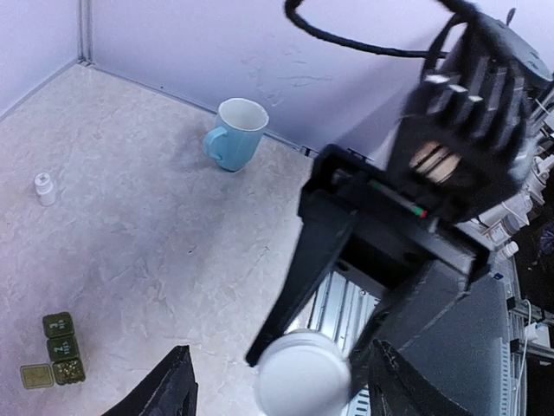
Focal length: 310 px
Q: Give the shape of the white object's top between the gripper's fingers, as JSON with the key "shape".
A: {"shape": "round"}
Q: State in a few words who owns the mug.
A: Can't tell from the photo.
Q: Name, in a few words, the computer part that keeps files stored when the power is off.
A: The storage drive (SSD or hard disk)
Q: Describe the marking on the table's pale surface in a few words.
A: Faint, irregular crease-like marks
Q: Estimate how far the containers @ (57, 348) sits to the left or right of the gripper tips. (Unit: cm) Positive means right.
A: -26.3
